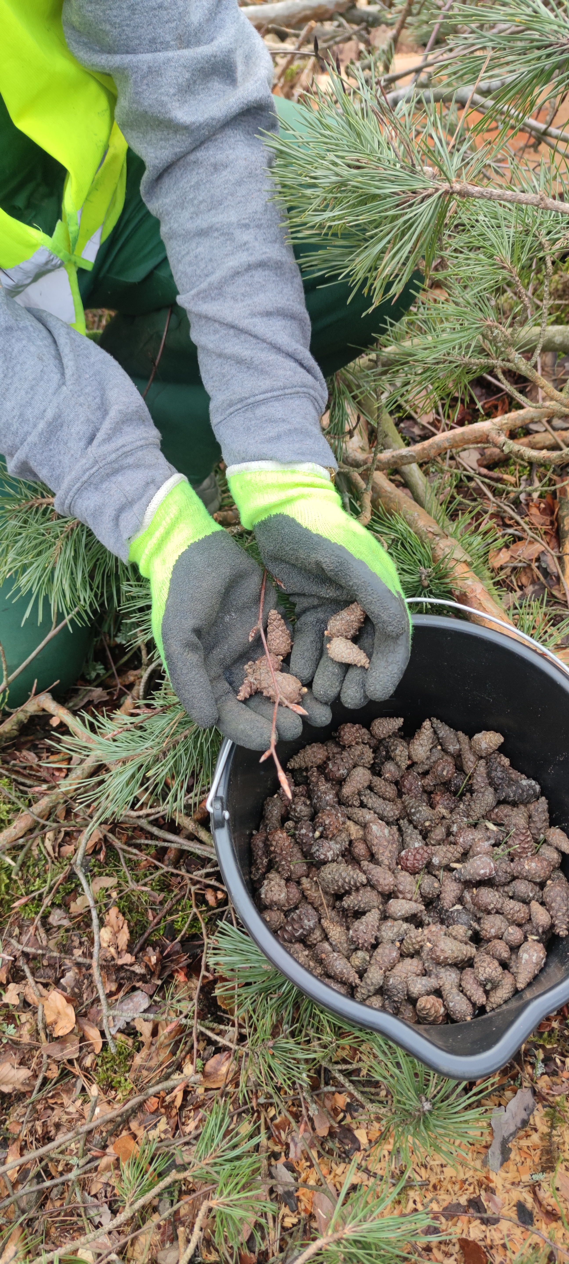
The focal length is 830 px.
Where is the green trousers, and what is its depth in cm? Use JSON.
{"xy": [177, 367], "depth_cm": 82.1}
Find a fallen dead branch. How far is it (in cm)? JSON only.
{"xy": [439, 547], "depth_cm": 75.2}
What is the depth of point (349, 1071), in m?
0.67
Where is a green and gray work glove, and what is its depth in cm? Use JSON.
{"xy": [207, 617], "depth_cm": 62.6}
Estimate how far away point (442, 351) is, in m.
0.69
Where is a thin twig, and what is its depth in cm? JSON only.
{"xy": [94, 937], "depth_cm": 74.5}
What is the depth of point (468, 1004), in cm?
60.1
